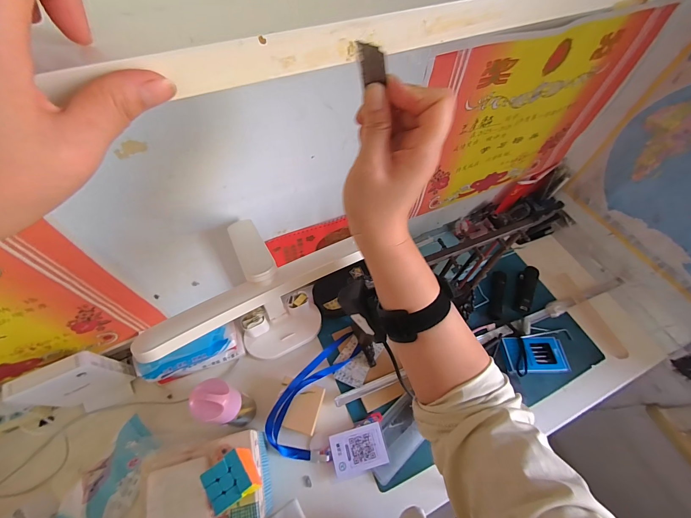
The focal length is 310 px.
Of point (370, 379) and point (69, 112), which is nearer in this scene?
point (69, 112)

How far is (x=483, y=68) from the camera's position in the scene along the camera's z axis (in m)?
0.46

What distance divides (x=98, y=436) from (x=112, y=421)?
0.095ft

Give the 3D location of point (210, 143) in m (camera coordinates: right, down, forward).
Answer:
(-0.159, -0.136, 0.364)

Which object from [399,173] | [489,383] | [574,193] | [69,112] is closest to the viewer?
[69,112]

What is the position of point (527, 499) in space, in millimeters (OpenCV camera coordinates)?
(128, 169, 217)

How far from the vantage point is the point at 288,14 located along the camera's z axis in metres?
0.18

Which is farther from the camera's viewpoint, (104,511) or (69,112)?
(104,511)

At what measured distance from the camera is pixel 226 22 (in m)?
0.17

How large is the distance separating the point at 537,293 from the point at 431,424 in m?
0.56

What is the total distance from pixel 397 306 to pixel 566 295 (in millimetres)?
676

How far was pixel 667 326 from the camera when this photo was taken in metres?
0.71

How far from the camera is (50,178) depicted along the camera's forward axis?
130mm

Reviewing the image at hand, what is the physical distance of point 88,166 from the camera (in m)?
0.14

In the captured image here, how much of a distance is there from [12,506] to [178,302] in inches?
16.15

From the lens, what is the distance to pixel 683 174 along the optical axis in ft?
1.93

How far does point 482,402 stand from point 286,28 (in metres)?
0.33

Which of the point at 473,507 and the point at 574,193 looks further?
the point at 574,193

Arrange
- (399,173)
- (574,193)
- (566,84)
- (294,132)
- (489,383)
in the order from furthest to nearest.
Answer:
1. (574,193)
2. (566,84)
3. (294,132)
4. (489,383)
5. (399,173)

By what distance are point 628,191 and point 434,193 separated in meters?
0.43

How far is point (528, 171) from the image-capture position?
0.75m

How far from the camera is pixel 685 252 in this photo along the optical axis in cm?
63.0

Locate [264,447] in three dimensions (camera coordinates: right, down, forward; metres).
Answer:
(-0.148, 0.345, 0.565)
